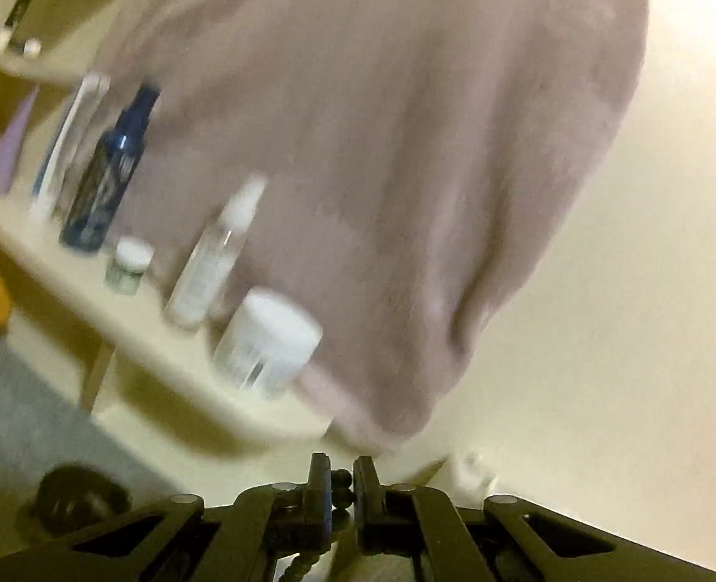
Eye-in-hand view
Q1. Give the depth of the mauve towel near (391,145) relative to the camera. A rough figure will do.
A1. 33 centimeters.

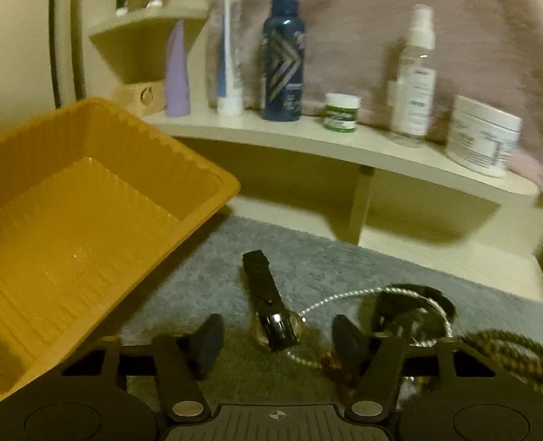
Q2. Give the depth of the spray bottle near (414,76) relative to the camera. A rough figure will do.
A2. 21 centimeters.

